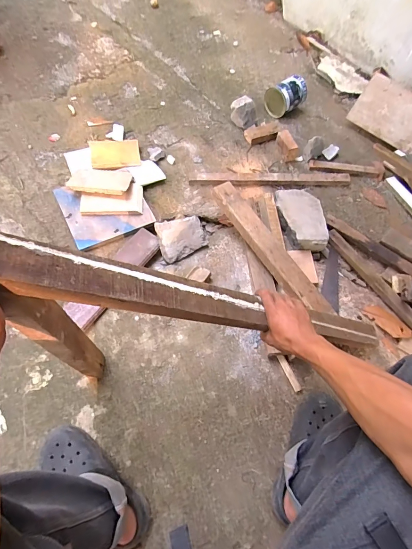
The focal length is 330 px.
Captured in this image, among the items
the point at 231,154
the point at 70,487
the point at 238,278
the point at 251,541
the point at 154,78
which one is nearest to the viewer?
the point at 70,487

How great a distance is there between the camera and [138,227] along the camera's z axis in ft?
3.33

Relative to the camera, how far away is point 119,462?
731 mm

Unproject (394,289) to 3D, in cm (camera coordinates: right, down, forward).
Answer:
(53.4, 4.3, 92.3)

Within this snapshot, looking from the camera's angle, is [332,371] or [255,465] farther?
[255,465]

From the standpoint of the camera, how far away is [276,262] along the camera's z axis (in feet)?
2.84

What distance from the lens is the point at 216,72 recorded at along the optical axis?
4.556 ft

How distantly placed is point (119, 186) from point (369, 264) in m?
0.80

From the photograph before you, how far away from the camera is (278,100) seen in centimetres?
120.0

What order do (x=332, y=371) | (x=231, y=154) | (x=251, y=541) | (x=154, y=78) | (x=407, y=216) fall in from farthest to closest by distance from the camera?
(x=154, y=78) > (x=231, y=154) > (x=407, y=216) > (x=251, y=541) > (x=332, y=371)

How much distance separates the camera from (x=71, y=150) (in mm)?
1131

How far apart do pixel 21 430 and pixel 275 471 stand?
0.59m

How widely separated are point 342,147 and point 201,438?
1.11 m

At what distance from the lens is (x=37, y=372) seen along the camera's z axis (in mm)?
814

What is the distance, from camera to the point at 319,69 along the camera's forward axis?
1387mm

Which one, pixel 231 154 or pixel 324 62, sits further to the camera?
pixel 324 62

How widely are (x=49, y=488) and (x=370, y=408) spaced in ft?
1.60

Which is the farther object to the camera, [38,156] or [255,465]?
[38,156]

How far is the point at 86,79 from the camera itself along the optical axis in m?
1.37

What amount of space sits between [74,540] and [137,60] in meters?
1.64

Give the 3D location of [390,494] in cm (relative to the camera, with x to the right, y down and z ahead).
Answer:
(20.2, 24.2, 35.7)

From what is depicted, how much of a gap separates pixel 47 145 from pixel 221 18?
3.556 ft

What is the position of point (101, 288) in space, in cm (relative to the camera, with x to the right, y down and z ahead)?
(-13.2, 1.8, 41.1)
